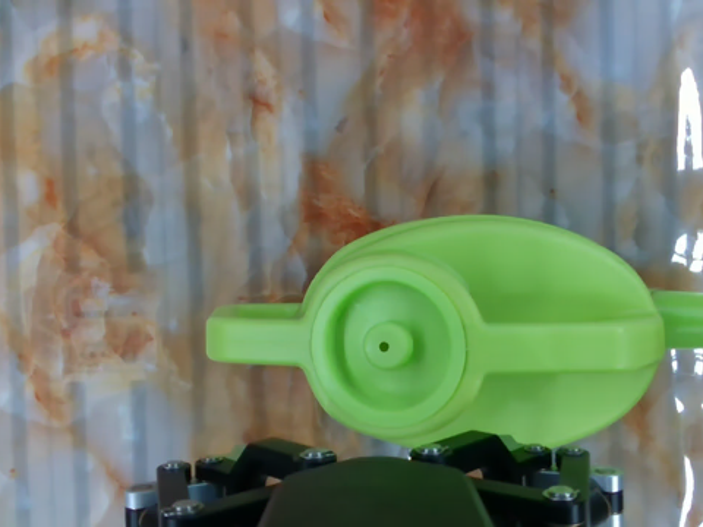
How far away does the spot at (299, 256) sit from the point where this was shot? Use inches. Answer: 17.7 inches
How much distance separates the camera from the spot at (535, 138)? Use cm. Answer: 44.4 centimetres
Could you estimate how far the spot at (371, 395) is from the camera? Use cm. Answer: 29.7 centimetres
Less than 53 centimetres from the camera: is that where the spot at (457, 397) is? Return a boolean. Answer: true
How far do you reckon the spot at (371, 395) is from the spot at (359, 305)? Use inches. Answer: 1.6 inches
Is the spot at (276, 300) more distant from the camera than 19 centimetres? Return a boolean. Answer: true
